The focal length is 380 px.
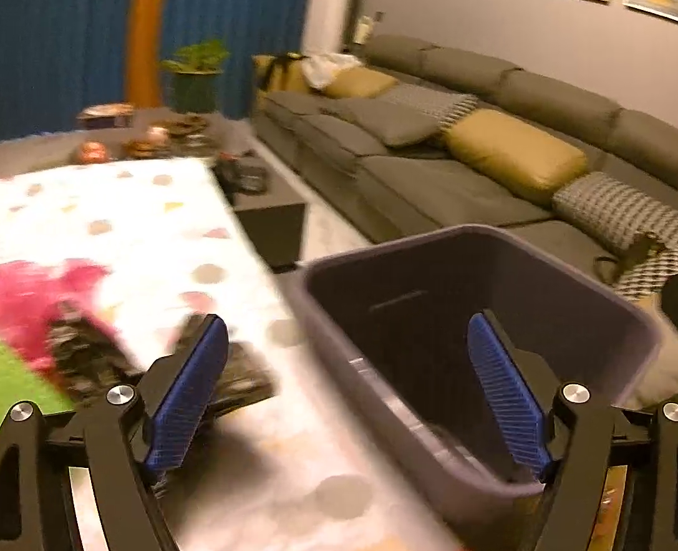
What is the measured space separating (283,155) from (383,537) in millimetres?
2218

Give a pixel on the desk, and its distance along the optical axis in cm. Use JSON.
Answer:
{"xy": [115, 224], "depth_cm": 35.9}

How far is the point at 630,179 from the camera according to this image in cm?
118.7

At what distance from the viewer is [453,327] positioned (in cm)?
39.5

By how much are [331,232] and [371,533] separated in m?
1.524

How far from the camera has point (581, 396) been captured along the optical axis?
0.228 ft

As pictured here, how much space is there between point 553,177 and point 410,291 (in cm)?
122.8

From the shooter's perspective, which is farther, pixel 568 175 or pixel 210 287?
pixel 568 175

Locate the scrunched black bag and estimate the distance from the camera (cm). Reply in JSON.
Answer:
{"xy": [84, 355], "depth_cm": 17.6}

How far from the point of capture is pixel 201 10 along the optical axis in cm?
231.7

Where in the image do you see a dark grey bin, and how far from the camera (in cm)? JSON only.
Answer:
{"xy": [590, 306], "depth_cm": 27.6}

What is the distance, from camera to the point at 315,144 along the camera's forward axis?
1770mm

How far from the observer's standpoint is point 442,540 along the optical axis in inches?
6.53

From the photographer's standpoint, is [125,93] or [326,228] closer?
[326,228]

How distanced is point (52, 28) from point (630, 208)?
11.817 ft

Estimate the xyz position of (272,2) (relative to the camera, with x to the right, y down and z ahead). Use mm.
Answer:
(-585, -2251, 2545)

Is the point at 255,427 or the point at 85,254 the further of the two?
the point at 85,254

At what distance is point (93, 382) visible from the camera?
174 mm

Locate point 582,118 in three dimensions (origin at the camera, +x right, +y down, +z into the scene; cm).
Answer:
(106.1, -64.3, 130.0)

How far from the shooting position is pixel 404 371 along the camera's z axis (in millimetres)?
387
